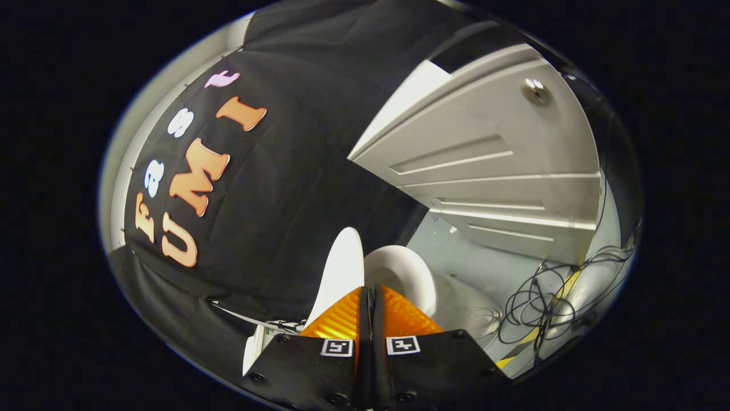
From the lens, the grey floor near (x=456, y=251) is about 0.757 m away.
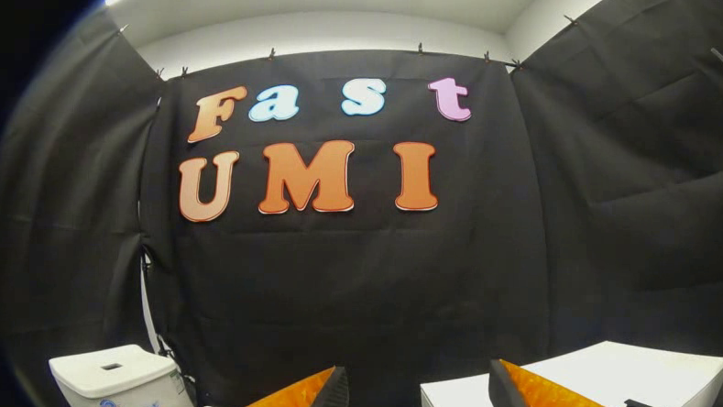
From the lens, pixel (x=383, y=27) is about 1.537 m away.
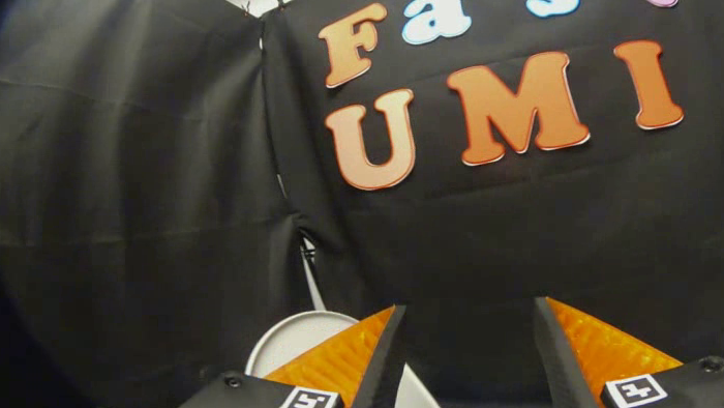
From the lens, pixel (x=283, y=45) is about 1.237 m away.
